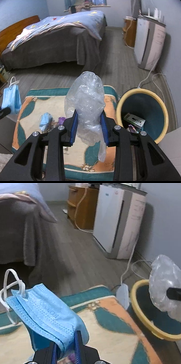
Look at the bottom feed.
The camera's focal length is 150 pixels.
Distance of the patterned rug near [115, 346] relative to the folded blue face mask near [47, 315]? Roughly is fine.
~287 millimeters

For this image, determine the depth of the patterned rug near [115, 346]. Roughly is fine.
~342 millimeters

Report the depth difference of the yellow-rimmed teal bin near [138, 308] with respect to the folded blue face mask near [47, 315]. Roughly is fine.
~293 millimeters

What is the distance between the surface at [80, 270] and the yellow-rimmed teal bin near [138, 308], measured point to point? Roughly is fine.
~624 millimeters

Out of the surface at [22, 270] and the surface at [139, 251], which one is the farther away?
the surface at [139, 251]

What's the distance from my viewpoint to the surface at [166, 295]? Roughly is fine.
~202 millimeters

In this picture, how far from the camera is the surface at [153, 358]? Roughly is fine.
~322 millimeters

distance from the surface at [166, 295] to the surface at [22, 270]? Roughly is fine.
~875 millimeters

